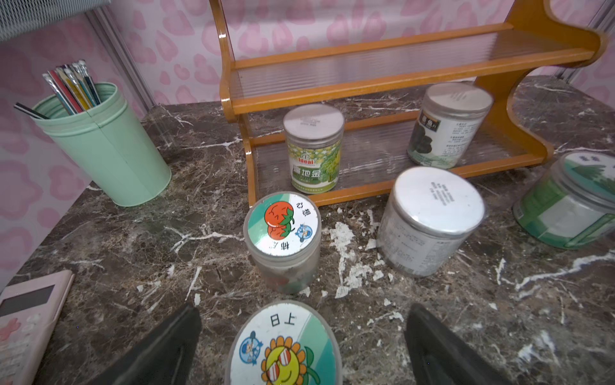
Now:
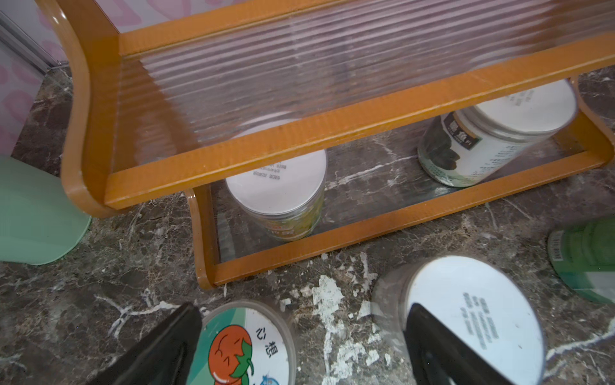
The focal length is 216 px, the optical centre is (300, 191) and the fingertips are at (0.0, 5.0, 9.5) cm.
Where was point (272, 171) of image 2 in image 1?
[311, 122]
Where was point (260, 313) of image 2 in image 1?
[299, 196]
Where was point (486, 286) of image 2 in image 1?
[446, 180]
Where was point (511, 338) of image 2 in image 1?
[462, 201]
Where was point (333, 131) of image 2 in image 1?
[349, 87]
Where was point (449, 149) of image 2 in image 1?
[424, 136]
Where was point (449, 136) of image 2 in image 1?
[423, 127]
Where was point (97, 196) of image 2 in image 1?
[231, 103]
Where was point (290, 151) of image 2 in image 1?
[326, 93]
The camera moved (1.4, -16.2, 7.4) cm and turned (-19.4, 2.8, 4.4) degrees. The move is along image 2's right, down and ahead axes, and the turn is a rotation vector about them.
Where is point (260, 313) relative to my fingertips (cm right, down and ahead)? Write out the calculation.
In image 1: (299, 196)
Lens distortion: small
Without the rotation = (299, 196) rotated by (19.4, -2.8, -4.4) degrees = (285, 121)
Parallax in y = 121 - 313 = -192 px
Pixels from centre = 121 - 191 = -70 px
Depth = (focal length * move down - pixels from centre * move ahead) / parallax = (216 * (-16.2) - (-70) * 7.4) / (-192) = (-3499.2 - (-518)) / (-192) = -2981.2 / (-192) = 15.5 cm
Right of the camera ≈ -2.9 cm
Down from the camera ≈ 8.2 cm
From the fingertips = (right, down, depth) - fingertips = (-2.9, 8.2, 15.5) - (0.0, 5.0, 9.5) = (-2.9, 3.2, 6.0) cm
Would the fingertips close on that exact spot? no
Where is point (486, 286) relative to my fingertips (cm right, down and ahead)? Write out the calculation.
In image 1: (446, 180)
Lens distortion: small
Without the rotation = (446, 180) rotated by (19.4, -2.8, -4.4) degrees = (439, 92)
Parallax in y = 92 - 286 = -194 px
Pixels from centre = 92 - 191 = -99 px
Depth = (focal length * move down - pixels from centre * move ahead) / parallax = (216 * (-16.2) - (-99) * 7.4) / (-194) = (-3499.2 - (-732.6)) / (-194) = -2766.6 / (-194) = 14.3 cm
Right of the camera ≈ 12.4 cm
Down from the camera ≈ 5.9 cm
From the fingertips = (right, down, depth) - fingertips = (12.4, 5.9, 14.3) - (0.0, 5.0, 9.5) = (12.4, 0.9, 4.8) cm
Would the fingertips close on that exact spot? no
